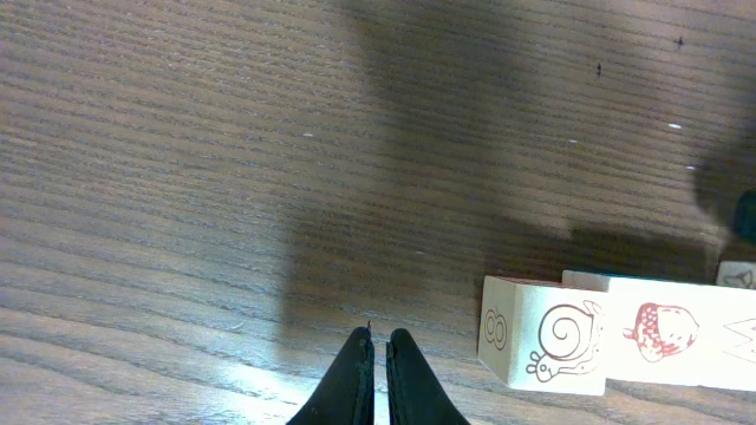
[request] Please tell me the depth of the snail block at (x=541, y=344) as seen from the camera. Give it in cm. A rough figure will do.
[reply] Somewhere near 11 cm.
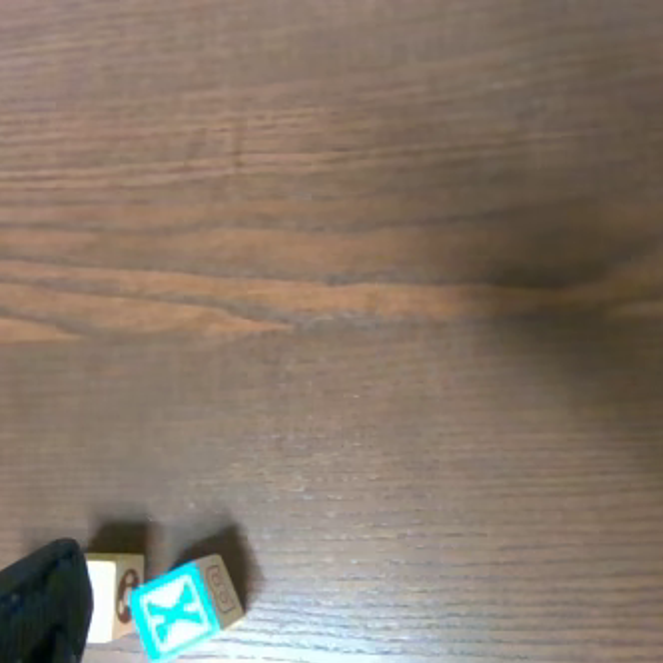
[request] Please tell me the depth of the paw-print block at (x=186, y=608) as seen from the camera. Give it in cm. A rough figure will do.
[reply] Somewhere near 25 cm.
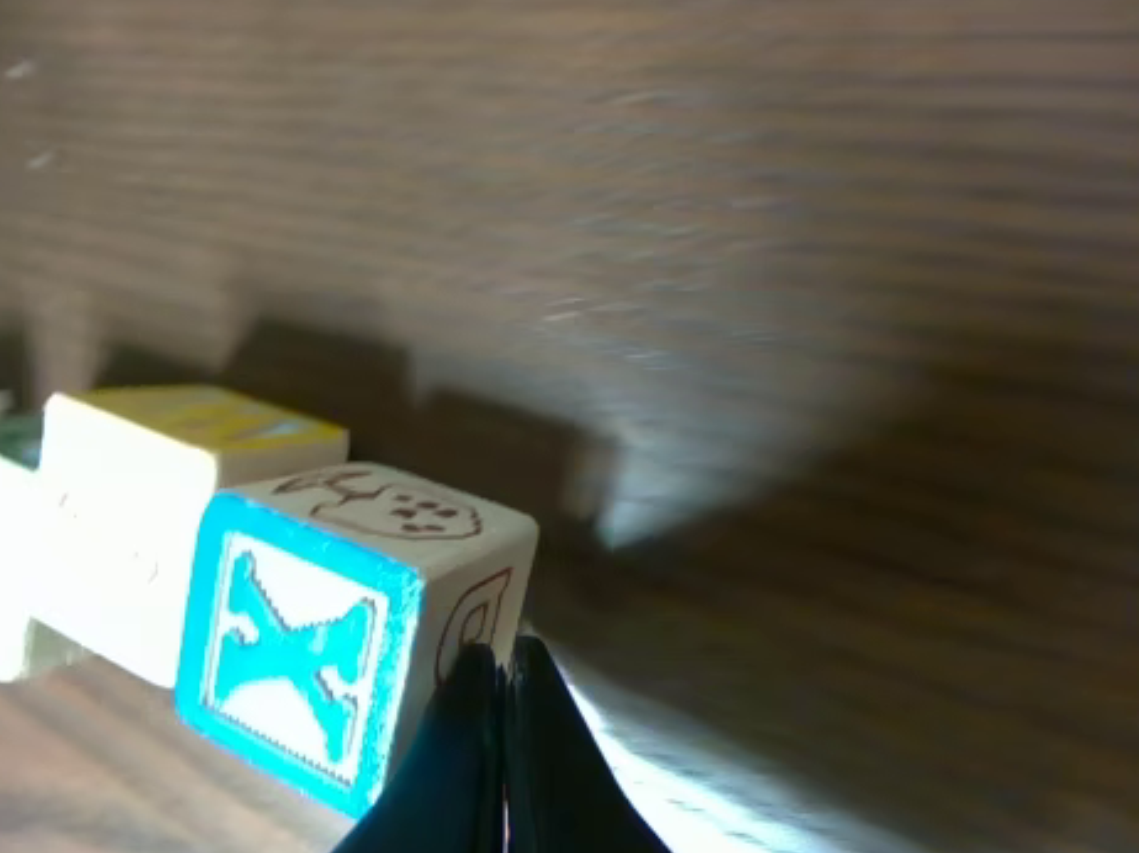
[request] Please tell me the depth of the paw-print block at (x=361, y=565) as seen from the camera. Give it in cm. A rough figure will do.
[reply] Somewhere near 8 cm.
